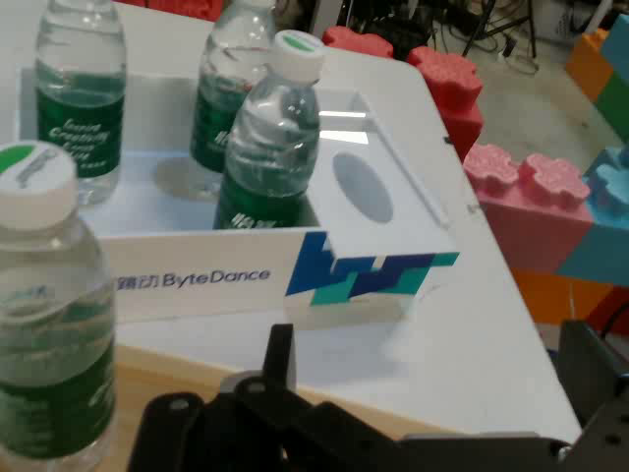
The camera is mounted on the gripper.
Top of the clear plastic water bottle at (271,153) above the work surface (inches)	8
